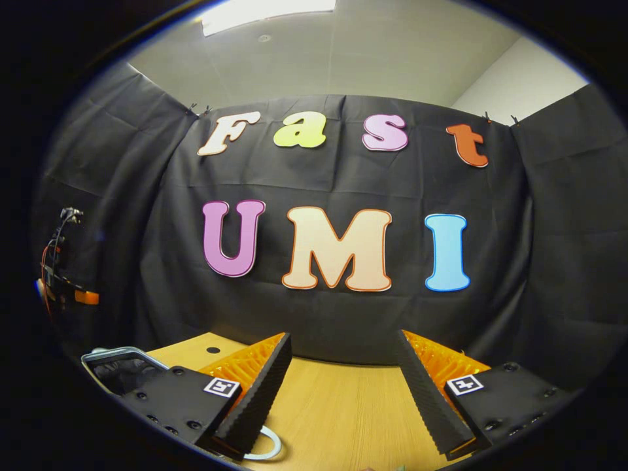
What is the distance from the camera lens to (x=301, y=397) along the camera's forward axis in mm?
416

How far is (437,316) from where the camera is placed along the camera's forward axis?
572 millimetres

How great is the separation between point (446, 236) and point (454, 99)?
2.207 meters

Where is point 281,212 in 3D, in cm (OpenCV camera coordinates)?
(-11.2, -8.9, 70.5)

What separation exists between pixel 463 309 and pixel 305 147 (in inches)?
36.26

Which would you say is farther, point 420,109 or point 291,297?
point 420,109

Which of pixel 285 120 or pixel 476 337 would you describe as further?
pixel 285 120

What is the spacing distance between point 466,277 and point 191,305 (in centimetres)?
106.3

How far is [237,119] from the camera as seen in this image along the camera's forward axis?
0.883m

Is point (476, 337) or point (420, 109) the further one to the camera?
point (420, 109)

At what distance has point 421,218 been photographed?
653 millimetres

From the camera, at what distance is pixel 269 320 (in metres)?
0.660

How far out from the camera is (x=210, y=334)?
0.718 meters

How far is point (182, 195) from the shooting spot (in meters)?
0.784

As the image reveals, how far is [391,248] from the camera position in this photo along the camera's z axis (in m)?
0.644

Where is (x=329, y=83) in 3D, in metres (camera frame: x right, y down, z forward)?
(0.073, -1.844, 1.676)

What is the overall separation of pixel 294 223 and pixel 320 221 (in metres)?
0.087

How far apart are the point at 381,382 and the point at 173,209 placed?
110.8 centimetres

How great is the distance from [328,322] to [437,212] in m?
0.576

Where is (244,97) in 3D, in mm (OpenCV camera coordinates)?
(-927, -1877, 1926)

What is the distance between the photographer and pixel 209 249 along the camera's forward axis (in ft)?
2.358
